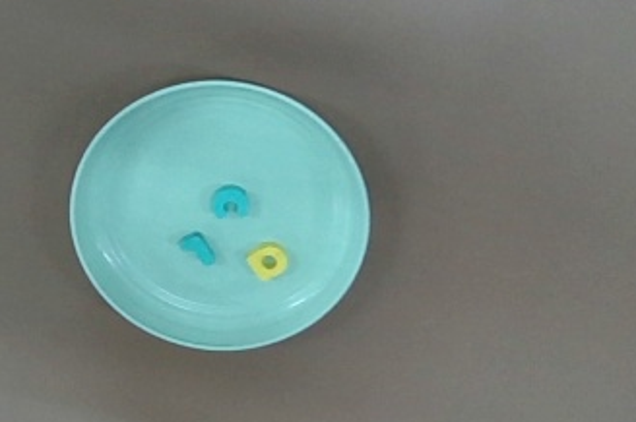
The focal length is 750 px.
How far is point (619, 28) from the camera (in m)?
0.47
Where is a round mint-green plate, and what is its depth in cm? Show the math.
Location: (192, 140)
Endpoints: (70, 214), (369, 214)
Span in the image = 369 - 70 = 299 px
Real span ≈ 19.8 cm
Distance = focal length × real span / span in the image = 750 × 19.8 / 299 = 49.7 cm
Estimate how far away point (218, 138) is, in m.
0.50
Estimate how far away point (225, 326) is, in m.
0.54
